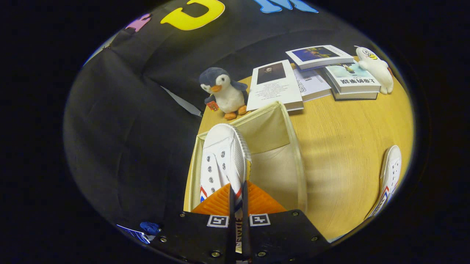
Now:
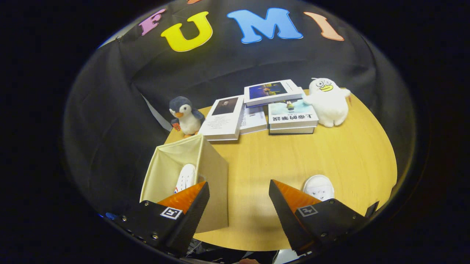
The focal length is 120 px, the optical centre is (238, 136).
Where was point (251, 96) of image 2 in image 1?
[302, 59]
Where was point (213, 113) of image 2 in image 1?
[258, 81]
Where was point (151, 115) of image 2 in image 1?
[175, 103]
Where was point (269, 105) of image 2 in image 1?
[327, 67]
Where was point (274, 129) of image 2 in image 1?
[343, 94]
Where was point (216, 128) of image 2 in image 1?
[273, 97]
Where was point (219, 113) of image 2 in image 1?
[265, 80]
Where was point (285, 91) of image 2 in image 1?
[336, 55]
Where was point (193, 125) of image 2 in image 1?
[236, 100]
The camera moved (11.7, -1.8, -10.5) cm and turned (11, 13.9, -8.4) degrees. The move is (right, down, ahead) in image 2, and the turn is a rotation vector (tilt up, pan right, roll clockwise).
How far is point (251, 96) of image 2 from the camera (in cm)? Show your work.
Match in image 1: (302, 59)
Lens distortion: too large to triangulate
Estimated depth ≈ 48.6 cm
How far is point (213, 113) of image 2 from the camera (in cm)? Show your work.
Match in image 1: (258, 81)
Lens distortion: too large to triangulate
Estimated depth ≈ 55.3 cm
